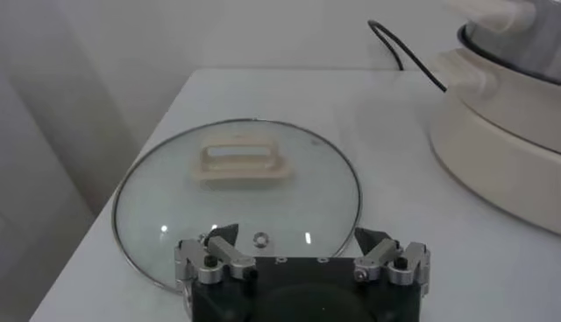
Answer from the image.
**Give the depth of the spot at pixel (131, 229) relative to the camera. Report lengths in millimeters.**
about 291 mm

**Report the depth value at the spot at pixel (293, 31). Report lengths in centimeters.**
about 58.4 cm

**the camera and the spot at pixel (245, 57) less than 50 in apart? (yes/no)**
yes

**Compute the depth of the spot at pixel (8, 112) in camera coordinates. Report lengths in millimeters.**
about 494 mm

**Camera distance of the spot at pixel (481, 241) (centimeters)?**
about 29.2 cm

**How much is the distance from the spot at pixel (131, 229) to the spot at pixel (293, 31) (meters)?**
about 0.478 m

